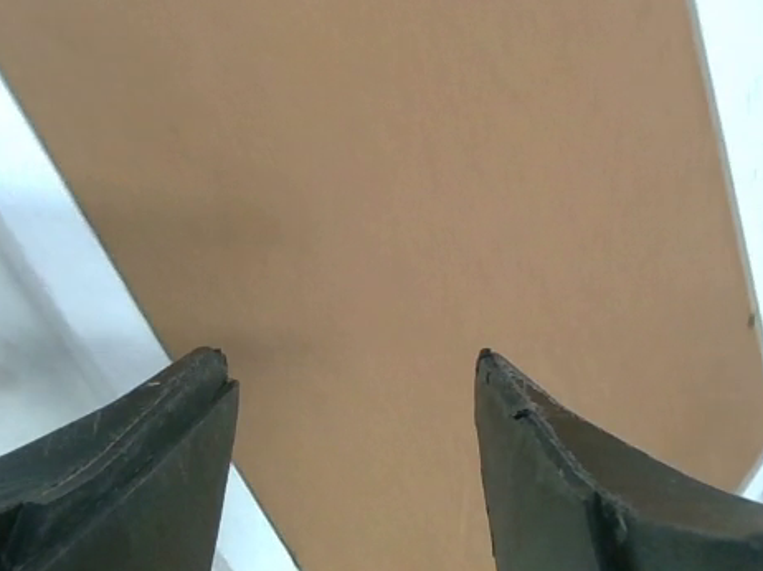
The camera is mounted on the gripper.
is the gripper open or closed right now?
The gripper is open, with a clear gap between its two fingers.
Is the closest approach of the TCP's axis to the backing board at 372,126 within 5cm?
yes
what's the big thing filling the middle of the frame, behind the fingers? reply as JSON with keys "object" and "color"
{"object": "flat board or panel", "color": "brown"}
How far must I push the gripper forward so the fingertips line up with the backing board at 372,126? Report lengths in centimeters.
The forward distance from the fingertips along the tool axis to the backing board at 372,126 is 12cm.
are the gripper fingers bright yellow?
No, they're dark grey/black.
